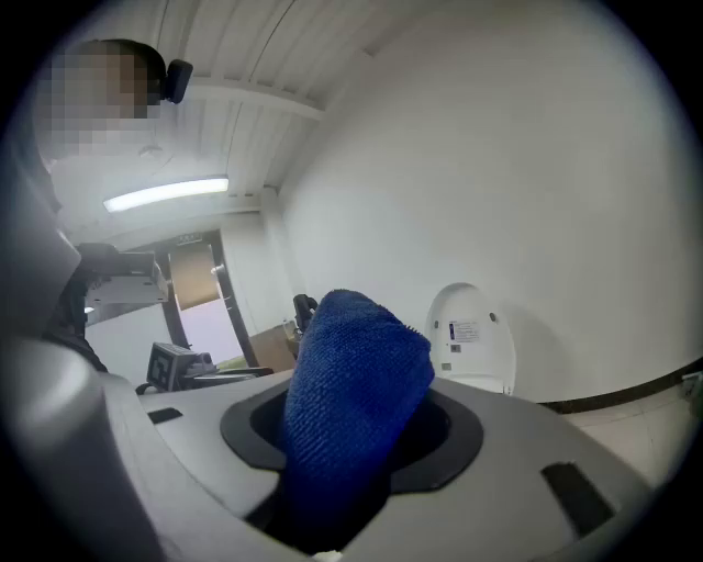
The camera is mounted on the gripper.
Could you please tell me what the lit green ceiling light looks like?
The lit ceiling light is white, not green

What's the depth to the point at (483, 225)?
59.5 centimeters.

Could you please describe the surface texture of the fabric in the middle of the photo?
Fuzzy, with a ribbed or nubby weave

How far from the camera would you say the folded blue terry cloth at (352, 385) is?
6.0 centimeters.

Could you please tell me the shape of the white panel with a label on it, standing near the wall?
Rounded, like an oval

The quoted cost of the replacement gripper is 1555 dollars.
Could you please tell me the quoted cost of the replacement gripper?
The quoted cost of the replacement gripper is 1555 dollars.

